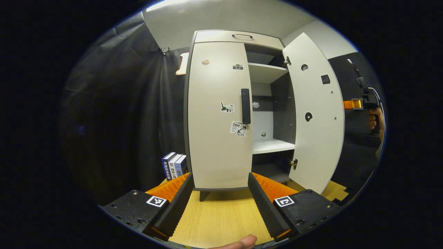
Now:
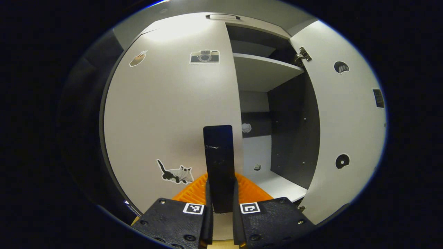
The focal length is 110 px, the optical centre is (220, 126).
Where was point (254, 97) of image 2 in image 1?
[262, 87]
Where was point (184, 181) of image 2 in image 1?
[230, 111]
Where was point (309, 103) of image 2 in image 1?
[290, 89]
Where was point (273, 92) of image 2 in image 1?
[273, 84]
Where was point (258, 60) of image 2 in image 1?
[261, 67]
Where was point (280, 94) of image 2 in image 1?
[277, 85]
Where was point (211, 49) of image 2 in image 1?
[239, 63]
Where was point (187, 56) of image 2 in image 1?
[232, 66]
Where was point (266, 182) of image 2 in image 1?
[268, 141]
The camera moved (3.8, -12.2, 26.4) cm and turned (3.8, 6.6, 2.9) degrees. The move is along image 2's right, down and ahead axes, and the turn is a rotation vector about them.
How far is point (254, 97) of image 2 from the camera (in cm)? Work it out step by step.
Same point in image 1: (262, 87)
Lens distortion: too large to triangulate
Estimated depth ≈ 44.6 cm
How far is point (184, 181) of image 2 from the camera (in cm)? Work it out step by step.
Same point in image 1: (230, 111)
Lens distortion: too large to triangulate
Estimated depth ≈ 13.1 cm
